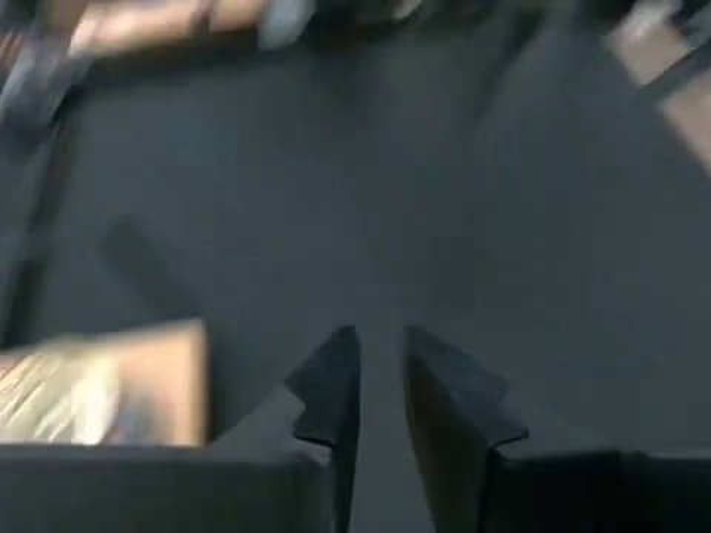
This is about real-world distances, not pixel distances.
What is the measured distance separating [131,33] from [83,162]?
0.695 ft

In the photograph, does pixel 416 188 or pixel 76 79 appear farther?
pixel 76 79

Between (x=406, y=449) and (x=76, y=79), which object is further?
(x=76, y=79)

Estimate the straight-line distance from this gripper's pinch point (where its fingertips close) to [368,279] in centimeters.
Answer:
32.0

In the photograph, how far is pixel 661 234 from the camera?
421mm

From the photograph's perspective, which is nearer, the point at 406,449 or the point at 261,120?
the point at 406,449

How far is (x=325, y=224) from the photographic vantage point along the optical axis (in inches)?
18.26

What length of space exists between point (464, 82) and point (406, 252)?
22.9 cm

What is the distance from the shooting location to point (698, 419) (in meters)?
0.344

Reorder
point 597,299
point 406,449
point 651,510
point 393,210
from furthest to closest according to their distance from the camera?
point 393,210 → point 597,299 → point 406,449 → point 651,510

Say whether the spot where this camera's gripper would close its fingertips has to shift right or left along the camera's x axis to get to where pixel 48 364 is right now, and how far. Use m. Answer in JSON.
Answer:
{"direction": "left", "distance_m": 0.242}

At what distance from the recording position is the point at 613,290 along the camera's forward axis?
1.311 ft

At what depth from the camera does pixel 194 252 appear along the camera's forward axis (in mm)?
463

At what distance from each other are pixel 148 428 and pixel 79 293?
19.3 centimetres

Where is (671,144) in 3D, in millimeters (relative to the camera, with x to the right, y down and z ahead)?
(300, -116, 466)

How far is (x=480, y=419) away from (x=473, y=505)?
12mm

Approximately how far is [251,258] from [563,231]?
28.5 centimetres

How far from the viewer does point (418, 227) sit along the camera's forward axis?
45.1cm

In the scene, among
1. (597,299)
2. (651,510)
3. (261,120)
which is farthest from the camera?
(261,120)

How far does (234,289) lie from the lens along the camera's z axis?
43.8 centimetres

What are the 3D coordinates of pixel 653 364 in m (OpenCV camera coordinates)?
(0.224, 0.074, 0.366)

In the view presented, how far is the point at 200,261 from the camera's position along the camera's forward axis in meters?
0.457

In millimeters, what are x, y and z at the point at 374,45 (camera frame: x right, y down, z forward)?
(22, -269, 586)

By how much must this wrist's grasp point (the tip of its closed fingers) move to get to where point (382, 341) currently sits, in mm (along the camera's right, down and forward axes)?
(17, 42, 289)

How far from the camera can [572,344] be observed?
15.00 inches

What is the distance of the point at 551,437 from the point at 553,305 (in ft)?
1.193

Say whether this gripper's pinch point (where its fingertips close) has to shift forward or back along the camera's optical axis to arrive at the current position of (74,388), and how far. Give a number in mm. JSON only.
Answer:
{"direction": "forward", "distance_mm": 228}
